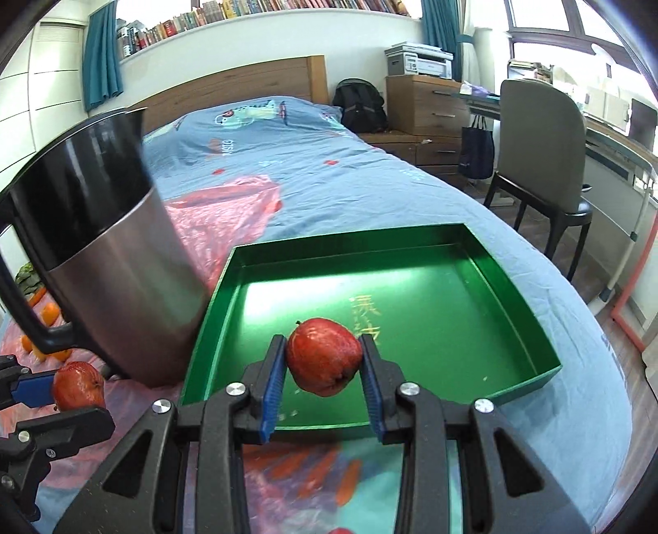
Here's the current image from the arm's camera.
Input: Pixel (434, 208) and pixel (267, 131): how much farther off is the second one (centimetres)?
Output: The depth offset of pixel (267, 131) relative to pixel (434, 208) is 65.9 centimeters.
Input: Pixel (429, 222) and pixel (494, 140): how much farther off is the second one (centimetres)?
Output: The depth offset of pixel (494, 140) relative to pixel (429, 222) is 87.3 centimeters.
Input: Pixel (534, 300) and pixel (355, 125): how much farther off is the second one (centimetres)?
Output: The depth offset of pixel (355, 125) relative to pixel (534, 300) is 119.2 centimeters.
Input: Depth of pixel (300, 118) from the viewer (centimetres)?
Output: The distance from the camera to pixel (300, 118) is 109.6 centimeters.
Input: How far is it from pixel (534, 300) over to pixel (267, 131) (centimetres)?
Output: The actual distance between pixel (534, 300) and pixel (267, 131) is close to 120.4 centimeters.
